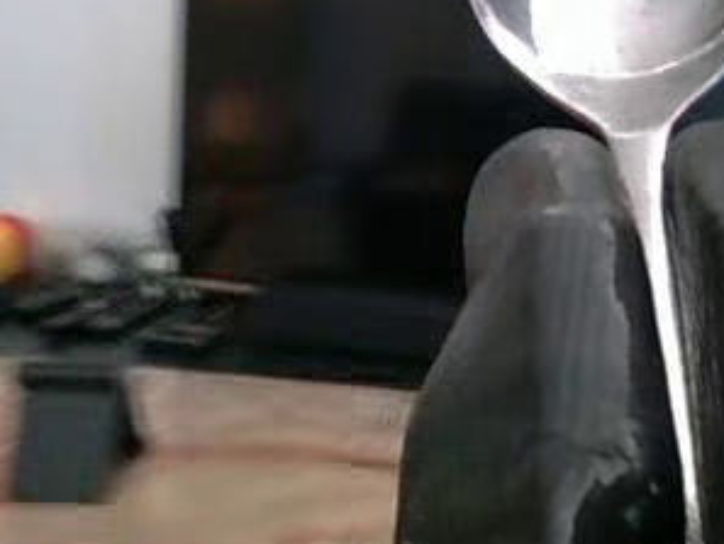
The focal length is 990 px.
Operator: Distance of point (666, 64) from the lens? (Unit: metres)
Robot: Approximately 0.107 m.
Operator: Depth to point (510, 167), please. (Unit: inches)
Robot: The camera is 3.6 in from point (510, 167).
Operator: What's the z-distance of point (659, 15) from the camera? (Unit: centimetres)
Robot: Somewhere near 10.7 cm.
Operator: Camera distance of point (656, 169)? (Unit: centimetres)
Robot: I'd estimate 9.5 cm.
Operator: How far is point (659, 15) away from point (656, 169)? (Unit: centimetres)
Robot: They're about 2.3 cm apart.
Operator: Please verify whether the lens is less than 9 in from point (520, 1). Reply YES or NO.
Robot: YES
